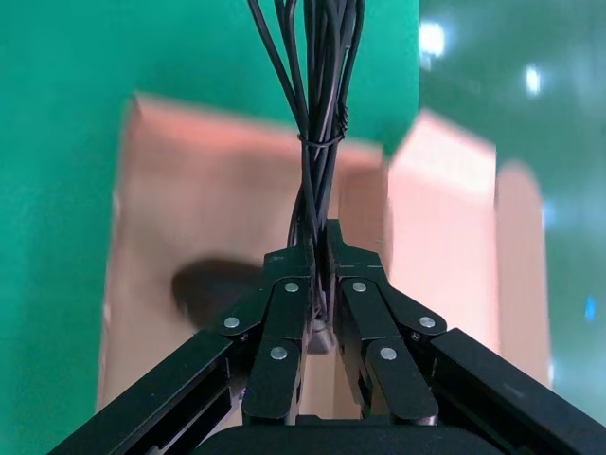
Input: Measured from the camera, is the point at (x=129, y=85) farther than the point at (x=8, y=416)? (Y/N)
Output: Y
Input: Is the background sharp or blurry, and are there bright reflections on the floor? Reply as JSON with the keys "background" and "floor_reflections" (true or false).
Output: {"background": "blurry", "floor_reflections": true}
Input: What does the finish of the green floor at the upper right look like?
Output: It looks smooth and glossy, with bright spots of reflected light.
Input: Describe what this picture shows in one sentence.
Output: A black robot gripper holds a bundle of black cable above an open cardboard box, with a blurry dark object inside the box and green surfaces around it.
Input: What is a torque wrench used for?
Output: Tightening bolts to a set torque
